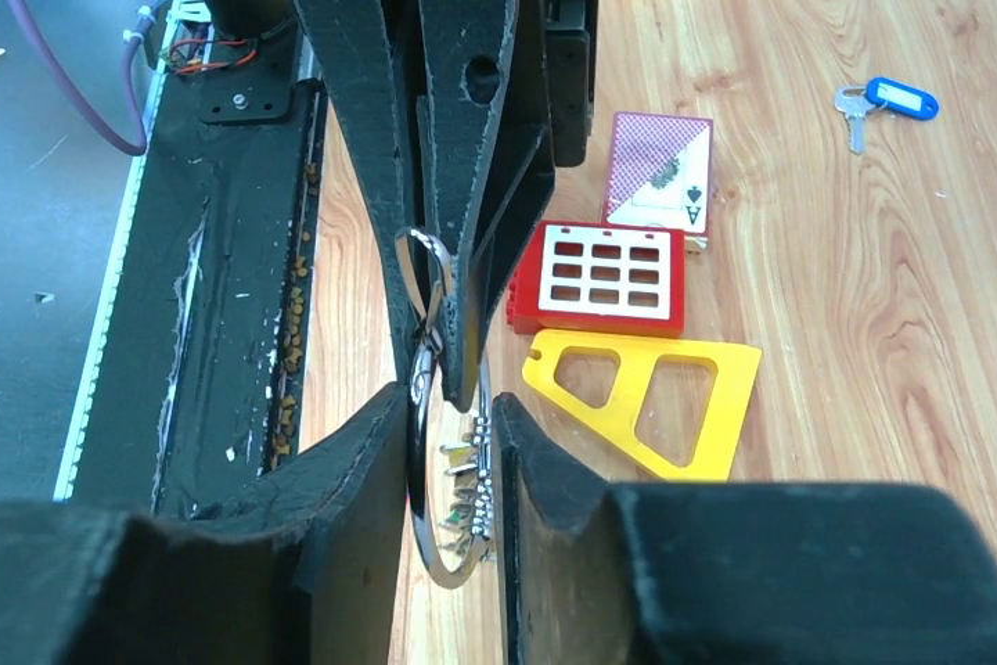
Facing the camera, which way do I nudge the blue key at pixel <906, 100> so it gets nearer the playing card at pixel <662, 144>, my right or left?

Right

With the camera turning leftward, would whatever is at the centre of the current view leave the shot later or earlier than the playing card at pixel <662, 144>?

Later

